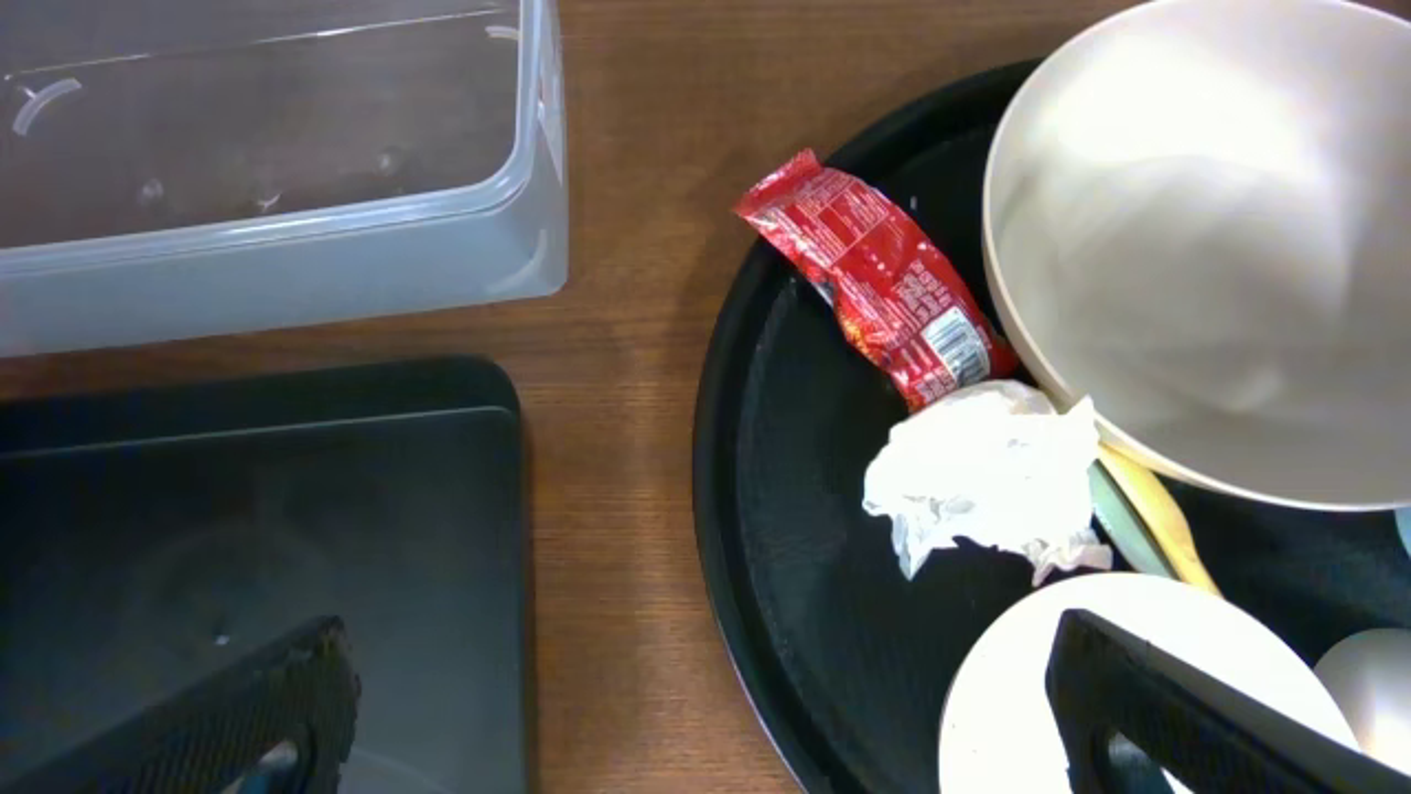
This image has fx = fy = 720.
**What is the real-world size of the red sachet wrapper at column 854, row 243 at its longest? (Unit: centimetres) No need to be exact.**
11

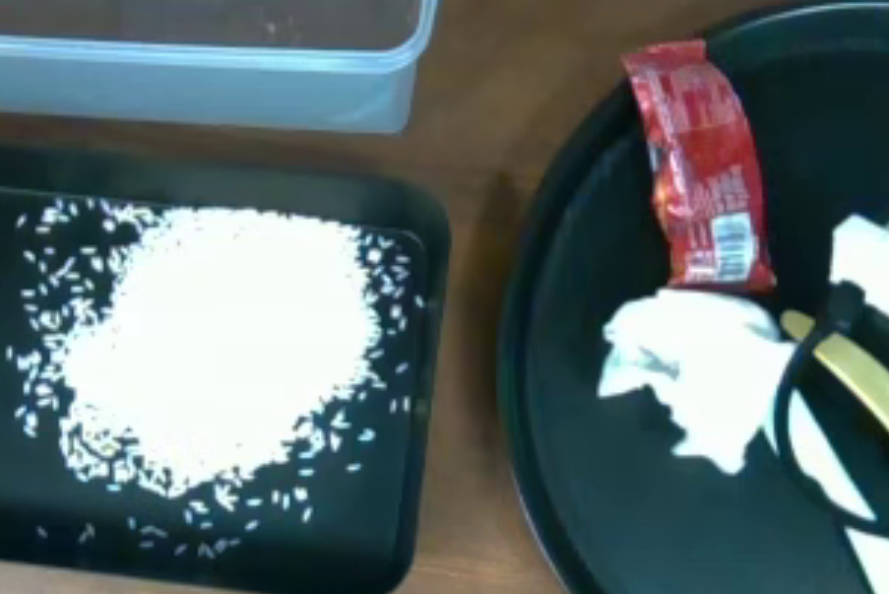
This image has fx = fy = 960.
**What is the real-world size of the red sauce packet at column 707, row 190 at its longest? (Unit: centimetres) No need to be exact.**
12

